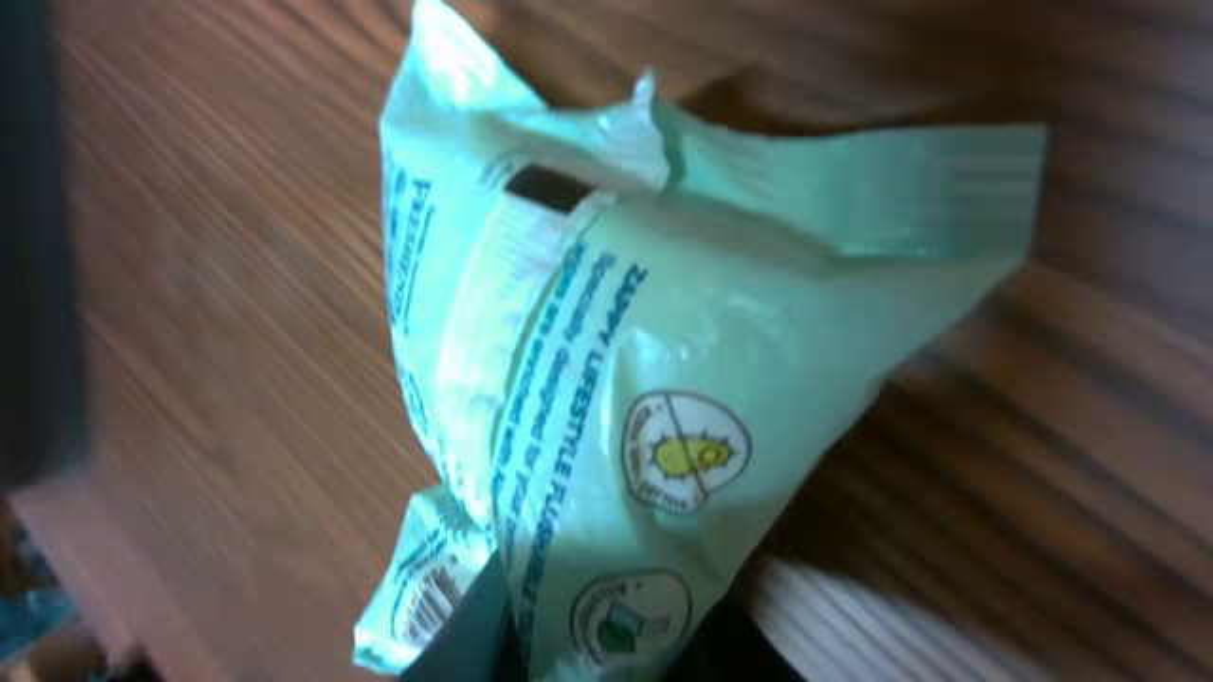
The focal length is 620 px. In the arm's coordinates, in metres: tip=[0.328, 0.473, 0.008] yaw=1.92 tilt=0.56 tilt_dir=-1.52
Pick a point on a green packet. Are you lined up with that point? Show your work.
Green packet: pixel (671, 277)
Spot straight below the gripper: (647, 516)
Offset right in the picture ≈ 0.017 m
Offset up in the picture ≈ 0.048 m
Picture right, in the arm's axes = (cos(yaw), sin(yaw)) = (cos(1.92), sin(1.92)) = (-0.342, 0.940)
Picture up, in the arm's axes = (-sin(yaw), cos(yaw)) = (-0.940, -0.342)
Move = offset right × picture right + offset up × picture up = 0.017 × (-0.342, 0.940) + 0.048 × (-0.940, -0.342) = (-0.051, 0.000) m
New position = tip + move = (0.328, 0.473) + (-0.051, 0.000) = (0.277, 0.473) m
Distance to move = √((-0.051)² + 0.000²) = 0.051 m
Lined up (within 0.02 m)? 0.051 ≥ 0.02, so no
